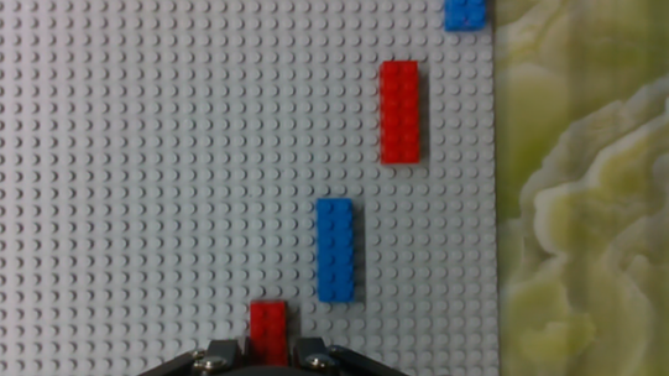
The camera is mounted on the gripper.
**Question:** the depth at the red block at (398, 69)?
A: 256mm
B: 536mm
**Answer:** A

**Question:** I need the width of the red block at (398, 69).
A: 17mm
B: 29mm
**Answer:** A

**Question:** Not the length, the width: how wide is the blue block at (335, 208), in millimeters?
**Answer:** 16mm

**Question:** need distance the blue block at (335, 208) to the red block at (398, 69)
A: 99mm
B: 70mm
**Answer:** B

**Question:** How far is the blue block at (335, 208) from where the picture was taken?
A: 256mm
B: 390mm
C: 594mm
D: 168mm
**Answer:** A

